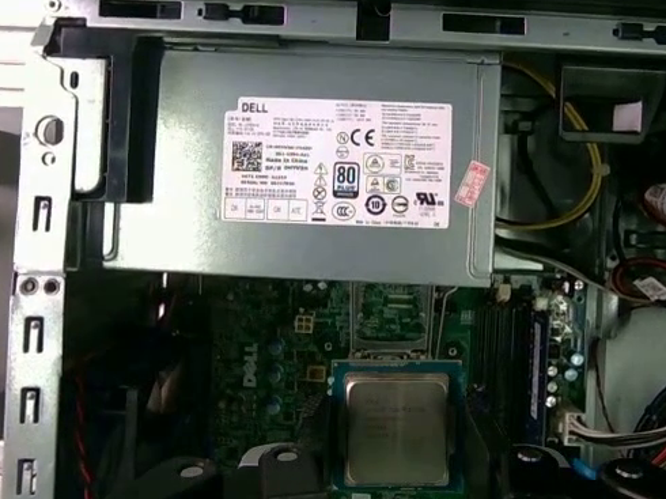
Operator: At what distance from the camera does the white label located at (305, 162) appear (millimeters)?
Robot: Close to 183 mm.
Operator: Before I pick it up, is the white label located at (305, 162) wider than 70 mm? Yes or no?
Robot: No
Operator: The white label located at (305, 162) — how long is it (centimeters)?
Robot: Around 7.7 cm, longest side.
